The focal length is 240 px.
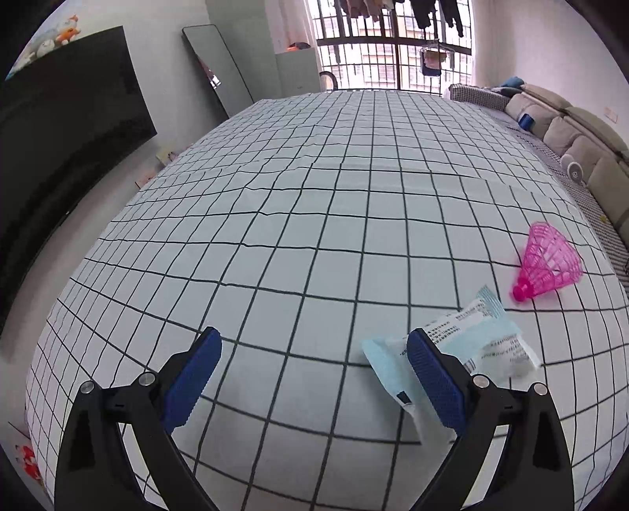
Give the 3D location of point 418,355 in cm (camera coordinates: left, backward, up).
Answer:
(-4.7, -9.8, -4.2)

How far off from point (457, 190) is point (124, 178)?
4.727 ft

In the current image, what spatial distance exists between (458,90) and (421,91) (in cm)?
127.7

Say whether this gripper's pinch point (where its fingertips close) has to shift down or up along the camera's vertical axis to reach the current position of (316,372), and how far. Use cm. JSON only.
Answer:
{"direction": "down", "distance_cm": 3.4}

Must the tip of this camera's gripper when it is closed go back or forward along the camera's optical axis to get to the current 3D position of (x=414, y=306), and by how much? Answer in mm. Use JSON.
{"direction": "forward", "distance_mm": 30}

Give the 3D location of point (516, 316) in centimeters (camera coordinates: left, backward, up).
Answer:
(-15.7, -13.5, -4.1)

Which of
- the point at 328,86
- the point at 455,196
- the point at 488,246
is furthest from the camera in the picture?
the point at 328,86

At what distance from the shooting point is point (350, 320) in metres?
0.162

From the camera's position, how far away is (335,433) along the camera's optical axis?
114 mm

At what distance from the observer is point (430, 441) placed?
97 mm

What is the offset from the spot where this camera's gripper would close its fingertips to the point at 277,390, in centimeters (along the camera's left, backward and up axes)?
(2.3, -0.5, -4.6)

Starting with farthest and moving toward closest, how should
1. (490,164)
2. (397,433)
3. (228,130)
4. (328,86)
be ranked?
(328,86), (228,130), (490,164), (397,433)

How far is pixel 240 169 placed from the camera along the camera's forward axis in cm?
34.3

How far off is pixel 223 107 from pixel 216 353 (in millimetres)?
1923

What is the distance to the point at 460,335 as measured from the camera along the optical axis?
0.119 metres

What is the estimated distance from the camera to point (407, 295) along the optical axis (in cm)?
16.7

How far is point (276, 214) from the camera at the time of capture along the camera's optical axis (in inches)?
9.86

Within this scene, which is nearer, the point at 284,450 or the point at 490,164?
the point at 284,450

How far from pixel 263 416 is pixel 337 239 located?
0.509ft

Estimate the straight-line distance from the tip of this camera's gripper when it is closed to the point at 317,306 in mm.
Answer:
42

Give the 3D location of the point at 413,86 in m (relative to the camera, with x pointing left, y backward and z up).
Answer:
(-1.469, -2.656, 2.634)

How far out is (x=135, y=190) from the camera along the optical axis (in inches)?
40.79

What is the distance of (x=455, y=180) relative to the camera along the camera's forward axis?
25.5 centimetres

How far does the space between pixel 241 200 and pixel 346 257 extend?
16.0cm

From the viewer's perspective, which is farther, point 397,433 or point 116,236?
point 116,236

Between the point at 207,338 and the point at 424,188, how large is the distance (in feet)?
0.864

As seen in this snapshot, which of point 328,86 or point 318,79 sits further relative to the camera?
point 328,86
